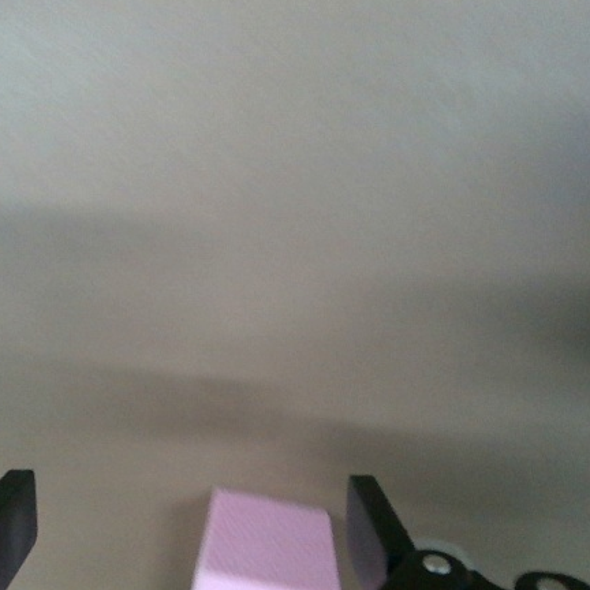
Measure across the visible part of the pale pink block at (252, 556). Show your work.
True size ≈ 6.3 cm
Edge pixels: (198, 556), (336, 556)
Size in pixels = 336 - 198 = 138 px
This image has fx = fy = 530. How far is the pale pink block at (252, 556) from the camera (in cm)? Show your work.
Depth = focal length · true size / size in pixels = 530 · 6.3 / 138 = 24.2 cm
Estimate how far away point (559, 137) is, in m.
0.221
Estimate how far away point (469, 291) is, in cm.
24.0
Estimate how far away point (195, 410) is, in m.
0.265
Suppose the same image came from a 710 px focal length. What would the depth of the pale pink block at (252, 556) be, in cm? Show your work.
Depth = focal length · true size / size in pixels = 710 · 6.3 / 138 = 32.4 cm
